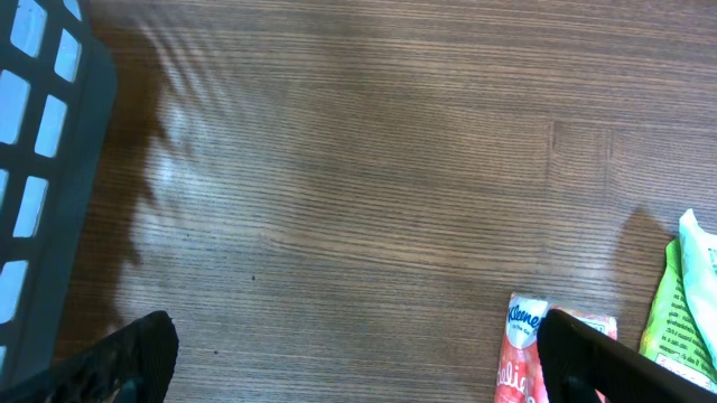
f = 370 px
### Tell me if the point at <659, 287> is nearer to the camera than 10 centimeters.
no

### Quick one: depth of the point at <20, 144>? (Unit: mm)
roughly 154 millimeters

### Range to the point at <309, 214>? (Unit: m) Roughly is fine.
roughly 0.21 meters

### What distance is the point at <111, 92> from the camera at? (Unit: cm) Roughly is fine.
roughly 21 centimeters

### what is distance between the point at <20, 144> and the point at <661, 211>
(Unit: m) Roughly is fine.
roughly 0.33 meters

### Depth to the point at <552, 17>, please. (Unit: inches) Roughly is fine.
roughly 9 inches

